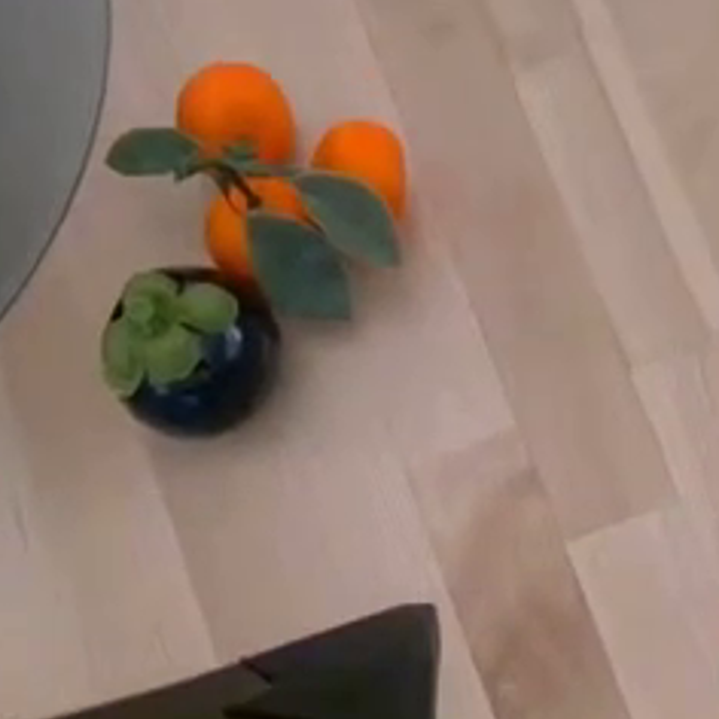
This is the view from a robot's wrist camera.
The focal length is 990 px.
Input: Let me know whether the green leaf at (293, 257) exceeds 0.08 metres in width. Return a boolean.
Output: False
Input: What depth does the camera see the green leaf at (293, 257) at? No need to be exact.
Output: 0.36 metres
